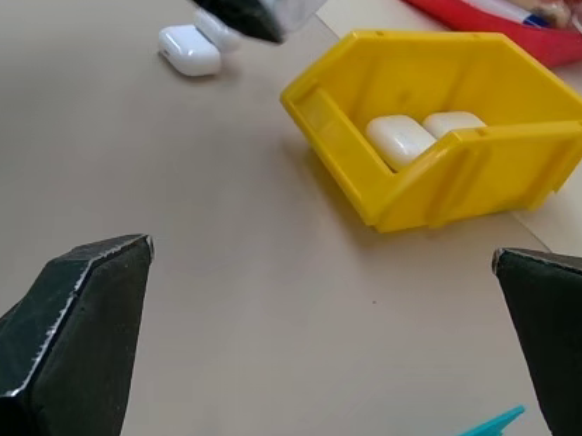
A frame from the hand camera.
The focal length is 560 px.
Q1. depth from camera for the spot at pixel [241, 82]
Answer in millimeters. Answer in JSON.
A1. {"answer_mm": 398}

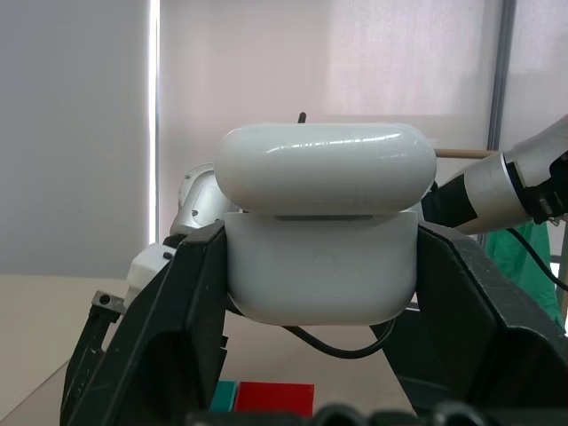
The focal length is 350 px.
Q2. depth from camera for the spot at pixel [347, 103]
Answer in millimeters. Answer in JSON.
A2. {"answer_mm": 1006}

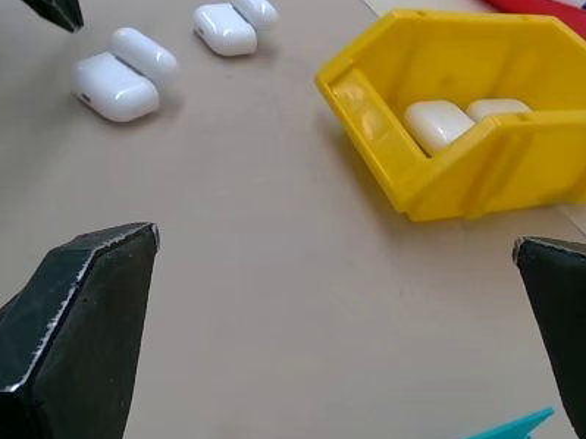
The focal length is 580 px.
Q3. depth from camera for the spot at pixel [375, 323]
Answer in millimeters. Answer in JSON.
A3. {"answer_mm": 260}

